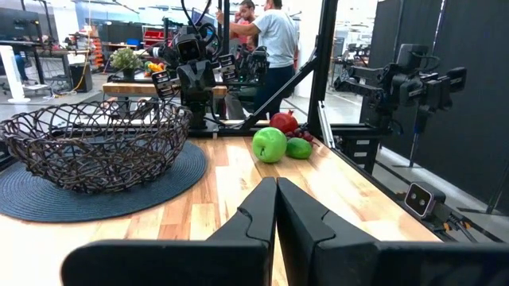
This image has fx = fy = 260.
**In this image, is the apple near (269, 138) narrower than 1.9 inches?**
nope

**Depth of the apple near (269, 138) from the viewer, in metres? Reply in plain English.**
Measured from the camera, the apple near (269, 138) is 0.568 metres away.

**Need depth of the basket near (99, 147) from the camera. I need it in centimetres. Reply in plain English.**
The estimated depth of the basket near (99, 147) from the camera is 37.2 centimetres.

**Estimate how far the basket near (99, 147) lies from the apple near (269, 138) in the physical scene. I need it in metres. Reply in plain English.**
The distance of the apple near (269, 138) from the basket near (99, 147) is about 0.323 metres.

